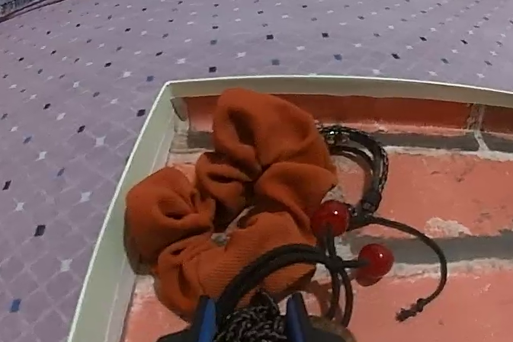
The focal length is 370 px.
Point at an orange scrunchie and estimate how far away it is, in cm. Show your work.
Position in the image: (271, 160)
Opposite edges: (134, 246), (321, 137)
Apparent size = √((321 - 134)² + (246 - 137)²) = 216 px
Real size ≈ 9.3 cm
Depth = focal length · real size / apparent size = 370 · 9.3 / 216 = 15.9 cm
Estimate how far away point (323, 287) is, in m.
0.153
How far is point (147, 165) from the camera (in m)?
0.184
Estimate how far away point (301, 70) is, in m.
0.273
